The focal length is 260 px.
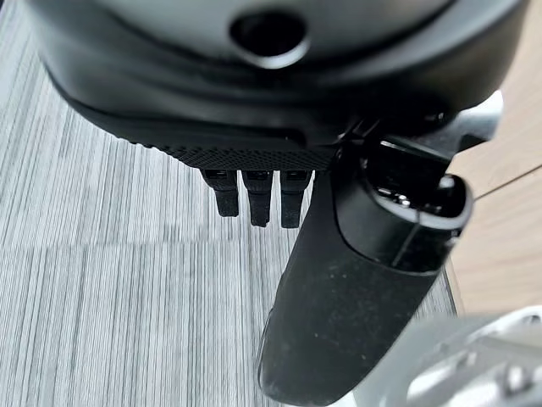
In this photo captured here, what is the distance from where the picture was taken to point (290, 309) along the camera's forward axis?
8.0 cm

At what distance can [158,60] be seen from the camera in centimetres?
4.6

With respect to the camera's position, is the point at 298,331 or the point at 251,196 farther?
the point at 251,196

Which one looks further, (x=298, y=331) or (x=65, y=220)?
(x=65, y=220)

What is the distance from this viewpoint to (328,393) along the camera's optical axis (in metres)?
0.09

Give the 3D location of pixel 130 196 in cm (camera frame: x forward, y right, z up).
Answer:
(61.2, -35.7, 3.8)

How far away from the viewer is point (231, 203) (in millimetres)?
157

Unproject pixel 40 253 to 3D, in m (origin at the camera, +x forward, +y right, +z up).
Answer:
(0.544, -0.508, -0.087)

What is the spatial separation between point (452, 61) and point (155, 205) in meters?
0.66

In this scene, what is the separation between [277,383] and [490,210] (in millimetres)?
598

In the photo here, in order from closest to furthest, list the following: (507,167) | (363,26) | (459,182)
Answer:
(363,26) < (459,182) < (507,167)

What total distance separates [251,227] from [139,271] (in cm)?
26.1

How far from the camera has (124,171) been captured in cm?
62.8

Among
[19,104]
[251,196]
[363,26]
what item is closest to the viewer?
[363,26]

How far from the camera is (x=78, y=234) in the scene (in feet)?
1.86

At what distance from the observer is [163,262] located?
0.58m

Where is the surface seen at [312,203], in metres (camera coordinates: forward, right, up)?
(0.074, 0.009, 0.002)

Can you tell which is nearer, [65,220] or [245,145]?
[245,145]

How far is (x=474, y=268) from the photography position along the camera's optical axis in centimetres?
56.7

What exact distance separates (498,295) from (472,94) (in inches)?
24.79

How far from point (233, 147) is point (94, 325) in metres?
0.63

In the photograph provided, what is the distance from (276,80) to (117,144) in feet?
2.42

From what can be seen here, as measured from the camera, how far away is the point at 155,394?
1.642ft
